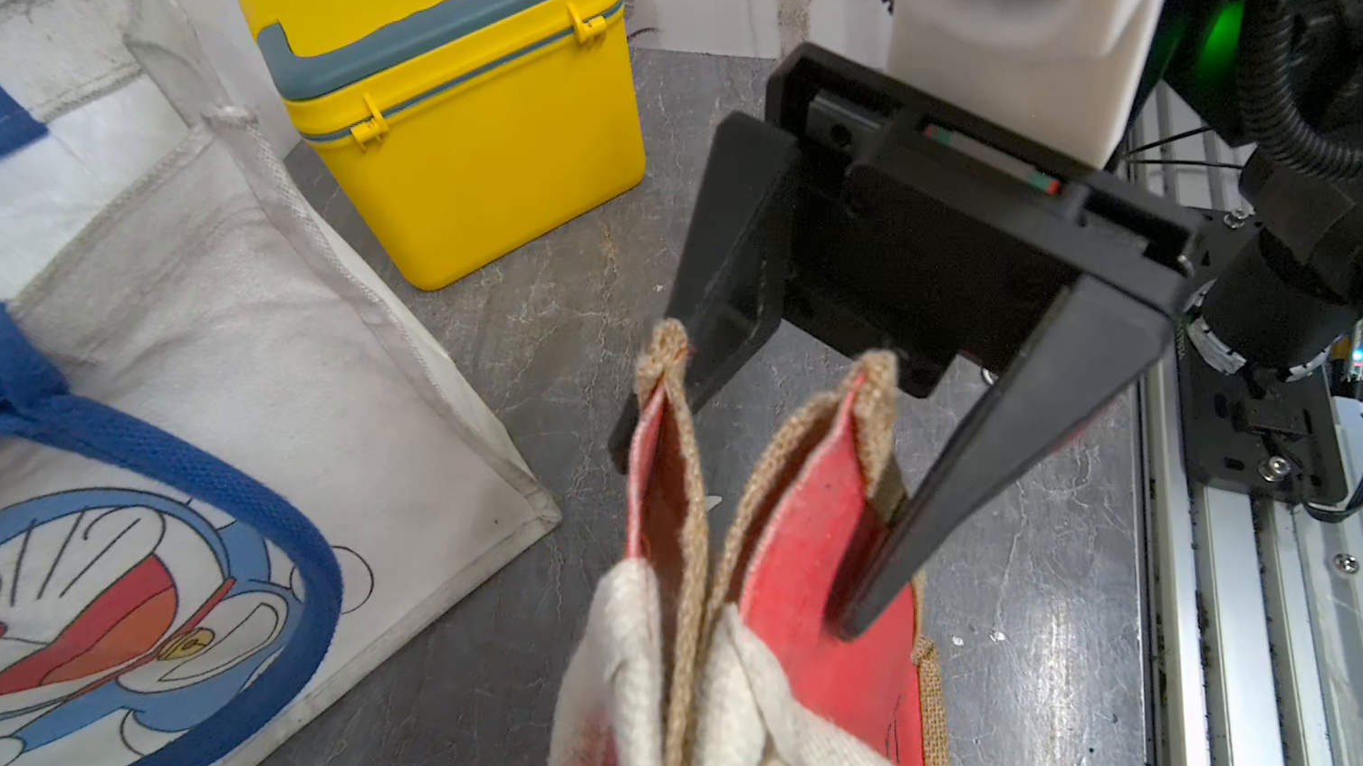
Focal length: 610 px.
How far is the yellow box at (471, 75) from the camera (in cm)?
34.4
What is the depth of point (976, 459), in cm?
10.7
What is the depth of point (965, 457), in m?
0.11
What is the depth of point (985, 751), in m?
0.28
